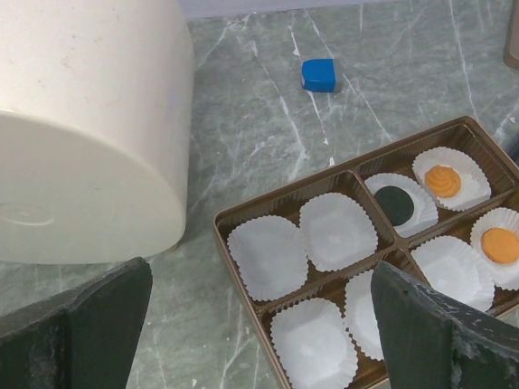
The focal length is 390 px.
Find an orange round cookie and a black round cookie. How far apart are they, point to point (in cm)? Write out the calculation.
Orange round cookie: at (501, 244), depth ≈ 42.1 cm
Black round cookie: at (395, 201), depth ≈ 43.8 cm
Difference in the image plane ≈ 12.0 cm
Depth difference = 43.8 - 42.1 = 1.7 cm
Straight-line distance = √(difference in the image plane² + depth difference²) = √(12.0² + 1.7²) = 12.1 cm
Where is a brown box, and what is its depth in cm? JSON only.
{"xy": [458, 135], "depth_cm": 45.2}
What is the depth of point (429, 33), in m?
0.58
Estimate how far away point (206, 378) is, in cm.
36.1
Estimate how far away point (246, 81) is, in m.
0.52
